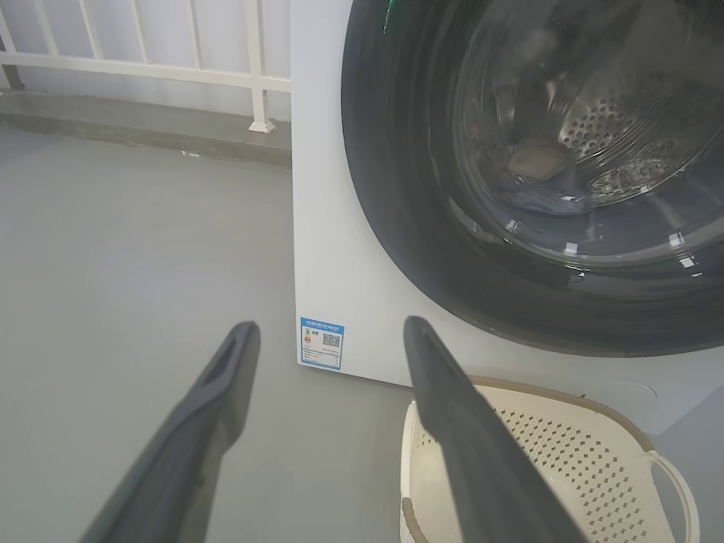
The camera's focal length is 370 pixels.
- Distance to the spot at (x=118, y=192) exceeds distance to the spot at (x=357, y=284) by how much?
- 533 mm
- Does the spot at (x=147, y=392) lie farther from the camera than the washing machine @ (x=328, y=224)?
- Yes
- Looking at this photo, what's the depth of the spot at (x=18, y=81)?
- 1307 mm
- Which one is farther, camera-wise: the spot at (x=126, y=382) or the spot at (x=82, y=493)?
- The spot at (x=126, y=382)
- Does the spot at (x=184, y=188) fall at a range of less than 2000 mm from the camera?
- Yes
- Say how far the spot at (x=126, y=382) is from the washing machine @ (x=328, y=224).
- 426 mm
